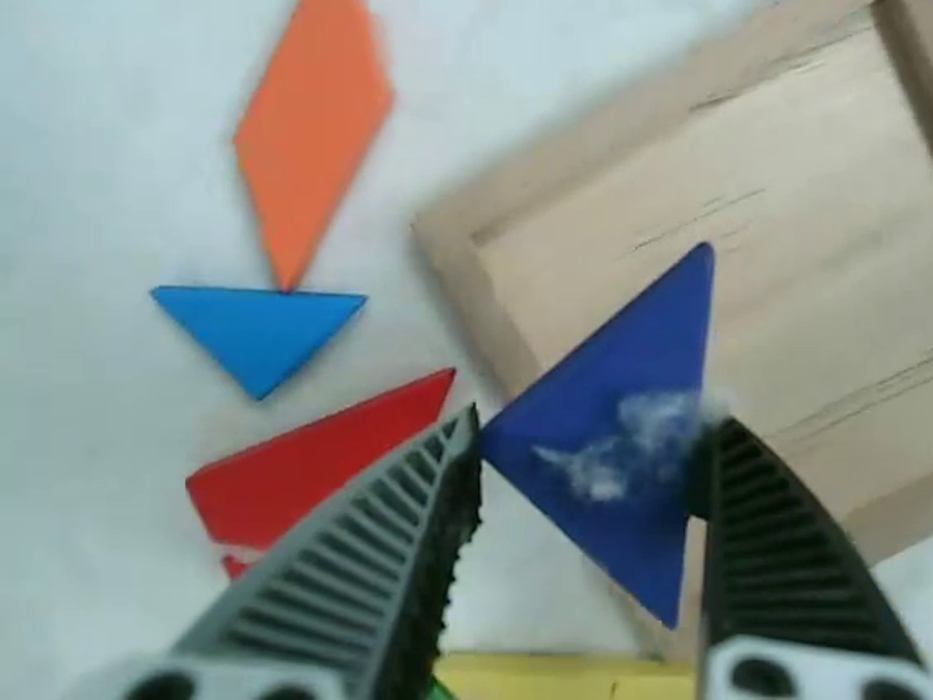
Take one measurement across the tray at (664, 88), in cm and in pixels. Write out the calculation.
Actual span ≈ 12.5 cm
Opposite edges: (659, 68), (905, 547)
Span in the image = √((905 - 659)² + (547 - 68)²) = 538 px
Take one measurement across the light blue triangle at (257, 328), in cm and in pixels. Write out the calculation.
Actual span ≈ 2.5 cm
Opposite edges: (254, 399), (259, 290)
Span in the image = √((259 - 254)² + (399 - 290)²) = 109 px
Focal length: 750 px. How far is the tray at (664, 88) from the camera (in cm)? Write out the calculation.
Depth = focal length × actual span / span in the image = 750 × 12.5 / 538 = 17.4 cm
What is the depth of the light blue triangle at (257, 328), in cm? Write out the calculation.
Depth = focal length × actual span / span in the image = 750 × 2.5 / 109 = 17.2 cm
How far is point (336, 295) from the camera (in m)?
0.17
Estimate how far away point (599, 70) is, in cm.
16.3
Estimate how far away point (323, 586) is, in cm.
8.7
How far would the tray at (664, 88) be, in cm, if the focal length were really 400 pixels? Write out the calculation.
Depth = focal length × actual span / span in the image = 400 × 12.5 / 538 = 9.3 cm
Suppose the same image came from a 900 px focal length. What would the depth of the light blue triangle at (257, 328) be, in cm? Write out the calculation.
Depth = focal length × actual span / span in the image = 900 × 2.5 / 109 = 20.6 cm
